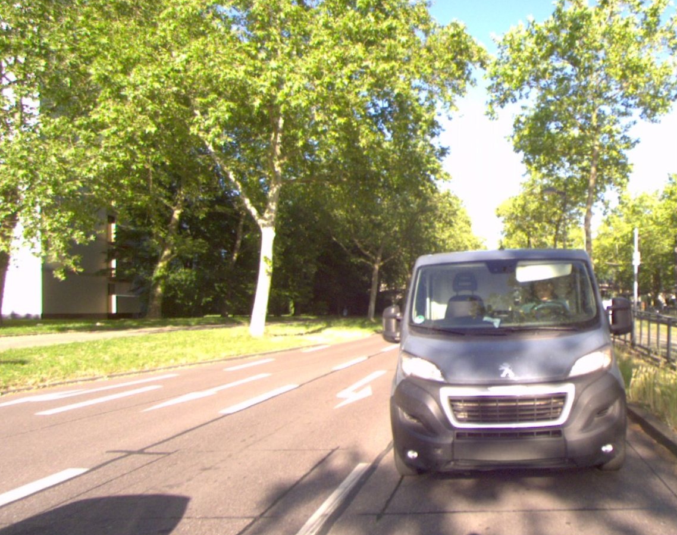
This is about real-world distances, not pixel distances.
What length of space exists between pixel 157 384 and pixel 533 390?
39.1 ft

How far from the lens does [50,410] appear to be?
11190 mm

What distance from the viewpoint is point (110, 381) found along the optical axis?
14.7m

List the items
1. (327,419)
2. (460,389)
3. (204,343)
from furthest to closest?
1. (204,343)
2. (327,419)
3. (460,389)

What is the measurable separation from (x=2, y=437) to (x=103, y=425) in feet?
3.89

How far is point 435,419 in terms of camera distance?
401 cm

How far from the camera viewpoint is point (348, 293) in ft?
191

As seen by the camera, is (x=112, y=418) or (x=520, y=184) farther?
(x=520, y=184)

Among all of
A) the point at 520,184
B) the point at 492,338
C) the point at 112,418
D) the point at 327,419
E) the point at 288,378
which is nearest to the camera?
the point at 492,338

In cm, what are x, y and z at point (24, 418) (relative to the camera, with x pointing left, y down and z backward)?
(495, 255, -1054)

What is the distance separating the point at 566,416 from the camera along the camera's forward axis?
366 cm

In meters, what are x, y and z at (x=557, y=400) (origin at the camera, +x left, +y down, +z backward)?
(-1.67, 1.01, -3.81)

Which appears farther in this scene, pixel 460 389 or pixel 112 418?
pixel 112 418

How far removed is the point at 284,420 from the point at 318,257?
47896mm

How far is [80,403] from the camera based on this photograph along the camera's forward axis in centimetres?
1185

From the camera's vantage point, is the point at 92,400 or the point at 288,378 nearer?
the point at 92,400

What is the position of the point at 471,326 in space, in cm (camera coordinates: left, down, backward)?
(-153, 66, -598)

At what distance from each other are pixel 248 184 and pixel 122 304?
24.1 metres

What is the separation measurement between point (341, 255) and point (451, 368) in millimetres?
62181

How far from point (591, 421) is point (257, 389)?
9.70 m

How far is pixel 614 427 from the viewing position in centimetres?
383

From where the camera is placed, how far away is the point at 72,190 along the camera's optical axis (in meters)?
18.7

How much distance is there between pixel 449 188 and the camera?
3880 centimetres
